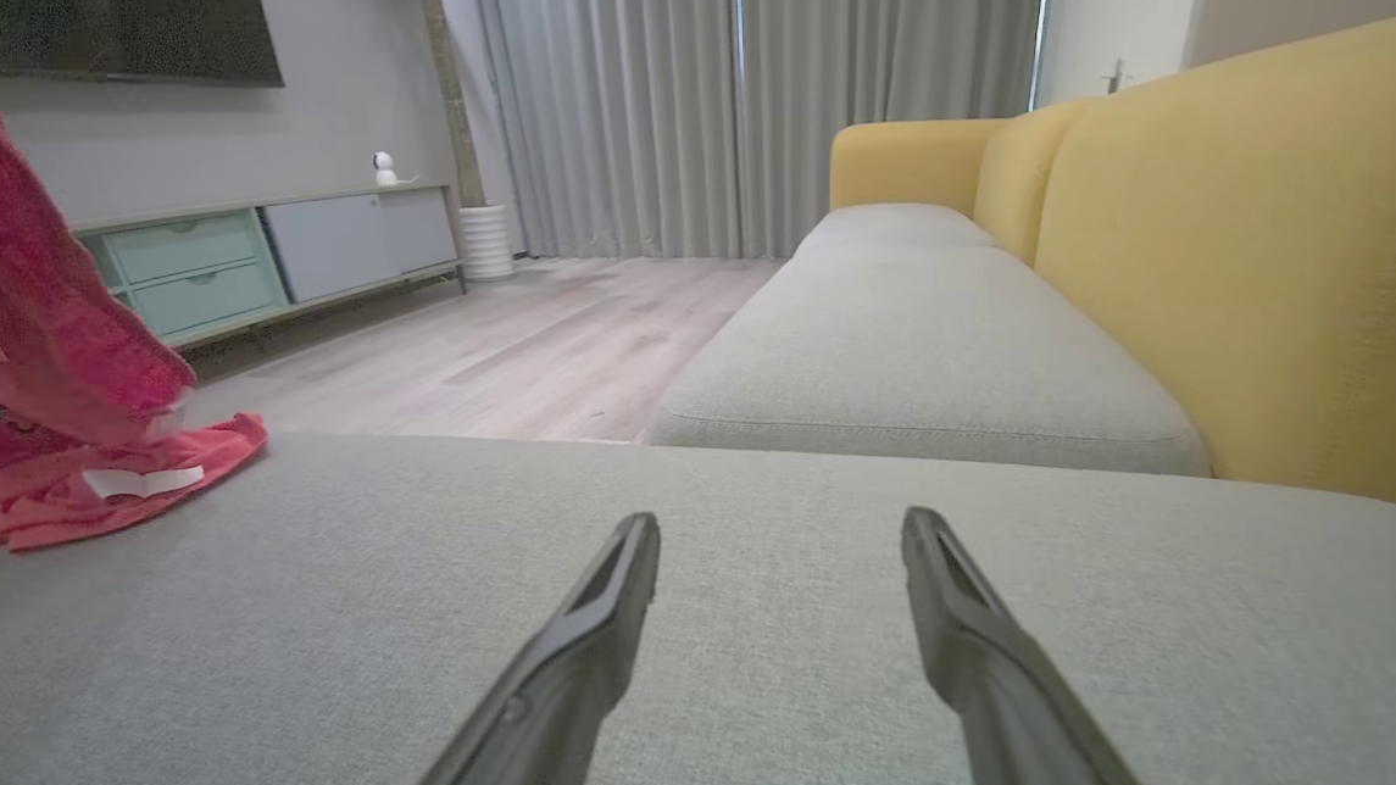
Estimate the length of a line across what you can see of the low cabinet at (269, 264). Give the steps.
Physical span ≈ 37.6 cm
Endpoints: (261, 201), (276, 318)
Apparent span = √((276 - 261)² + (318 - 201)²) = 118 px
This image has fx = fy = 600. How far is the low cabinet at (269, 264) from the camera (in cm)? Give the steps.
Depth = focal length · physical span / apparent span = 600 · 37.6 / 118 = 191.2 cm
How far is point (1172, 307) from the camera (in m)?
0.68
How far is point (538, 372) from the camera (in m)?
1.80
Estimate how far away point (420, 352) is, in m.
2.03
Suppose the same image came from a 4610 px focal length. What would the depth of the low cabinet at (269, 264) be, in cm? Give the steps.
Depth = focal length · physical span / apparent span = 4610 · 37.6 / 118 = 1468.9 cm
